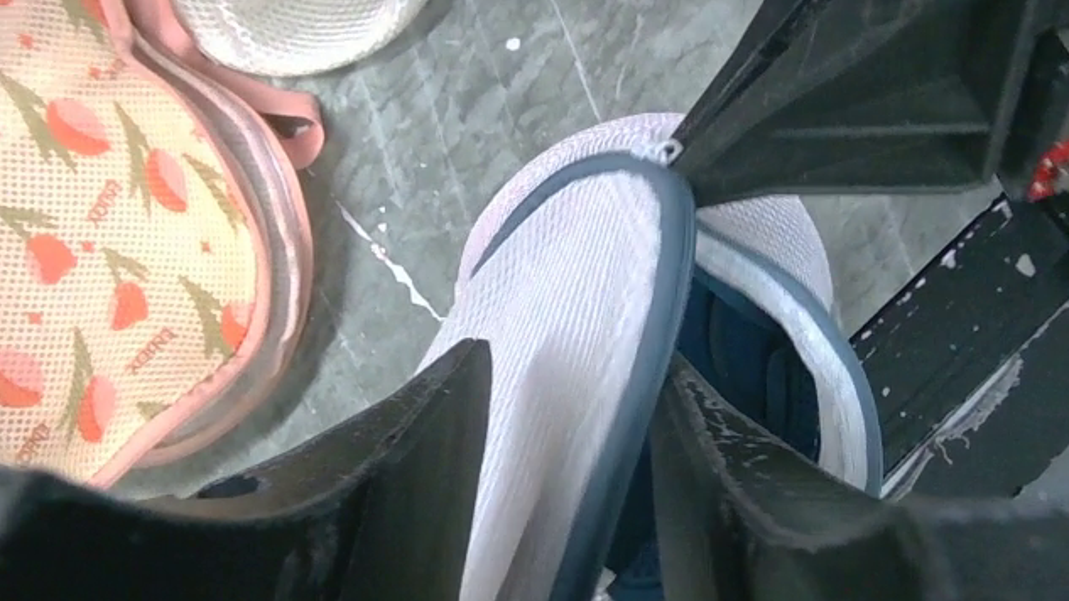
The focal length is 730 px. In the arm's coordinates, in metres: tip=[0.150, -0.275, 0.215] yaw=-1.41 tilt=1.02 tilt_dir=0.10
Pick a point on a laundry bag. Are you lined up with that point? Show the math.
Laundry bag: at (102, 242)
Spot straight below the gripper: (569, 353)
Gap right in the image ≈ -0.199 m
Gap up in the image ≈ 0.047 m
Image right, in the arm's axes = (cos(yaw), sin(yaw)) = (cos(-1.41), sin(-1.41)) = (0.160, -0.987)
Image up, in the arm's axes = (-sin(yaw), cos(yaw)) = (0.987, 0.160)
Move = gap right × image right + gap up × image up = -0.199 × (0.160, -0.987) + 0.047 × (0.987, 0.160) = (0.015, 0.204) m
New position = tip + move = (0.150, -0.275) + (0.015, 0.204) = (0.165, -0.071) m
Distance to move = √(0.015² + 0.204²) = 0.205 m
Lined up (within 0.02 m)? 0.205 ≥ 0.02, so no
